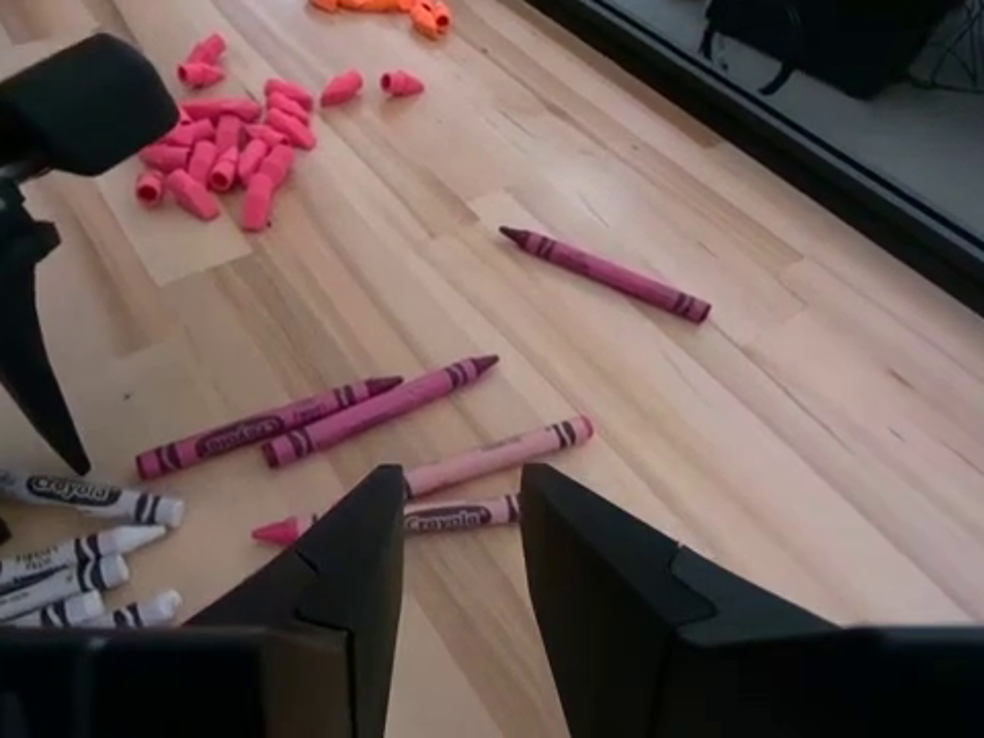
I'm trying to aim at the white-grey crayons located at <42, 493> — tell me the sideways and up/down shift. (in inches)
Left: 4.8 inches, down: 1.9 inches

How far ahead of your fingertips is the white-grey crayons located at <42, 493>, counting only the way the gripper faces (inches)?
About 3.1 inches

